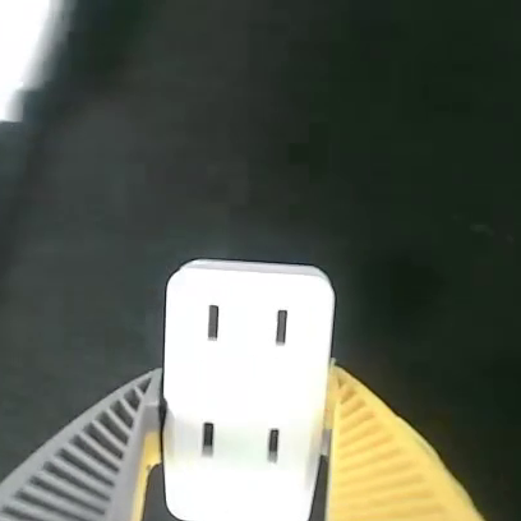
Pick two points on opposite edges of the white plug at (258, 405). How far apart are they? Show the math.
True size ≈ 3.0 cm
Opposite edges: (166, 401), (323, 409)
Size in pixels = √((323 - 166)² + (409 - 401)²) = 157 px
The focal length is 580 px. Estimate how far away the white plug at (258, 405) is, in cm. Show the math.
Depth = focal length × true size / size in pixels = 580 × 3.0 / 157 = 11.1 cm
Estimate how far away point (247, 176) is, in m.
0.13
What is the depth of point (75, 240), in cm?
14.2
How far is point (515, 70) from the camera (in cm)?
12.3
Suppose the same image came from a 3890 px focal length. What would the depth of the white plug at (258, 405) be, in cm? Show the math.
Depth = focal length × true size / size in pixels = 3890 × 3.0 / 157 = 74.3 cm
